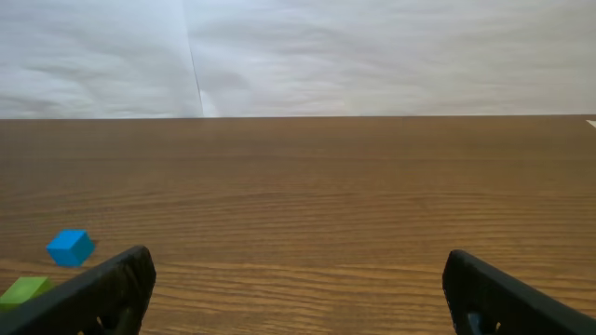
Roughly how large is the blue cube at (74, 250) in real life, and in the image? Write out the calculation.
Actual span ≈ 4.0 cm
Opposite edges: (58, 234), (84, 261)
Apparent span = √((84 − 58)² + (261 − 234)²) = 37 px
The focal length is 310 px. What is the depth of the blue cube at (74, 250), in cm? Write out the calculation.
Depth = focal length × actual span / apparent span = 310 × 4.0 / 37 = 33.5 cm
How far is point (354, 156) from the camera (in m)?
0.49
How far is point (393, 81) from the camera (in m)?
0.59
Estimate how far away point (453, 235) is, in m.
0.34
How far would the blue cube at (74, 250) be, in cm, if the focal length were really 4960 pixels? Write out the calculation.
Depth = focal length × actual span / apparent span = 4960 × 4.0 / 37 = 536.2 cm
